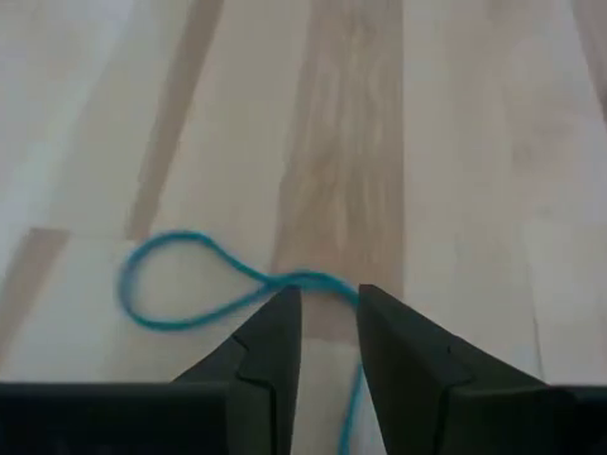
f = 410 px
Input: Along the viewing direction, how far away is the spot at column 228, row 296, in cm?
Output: 13.6 cm
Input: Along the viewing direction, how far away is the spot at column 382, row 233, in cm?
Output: 15.1 cm
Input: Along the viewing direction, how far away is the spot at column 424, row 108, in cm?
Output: 18.2 cm
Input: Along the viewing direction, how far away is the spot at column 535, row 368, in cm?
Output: 13.1 cm
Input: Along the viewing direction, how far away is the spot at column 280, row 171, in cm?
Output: 16.1 cm
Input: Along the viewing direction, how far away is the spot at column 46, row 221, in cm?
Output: 14.6 cm
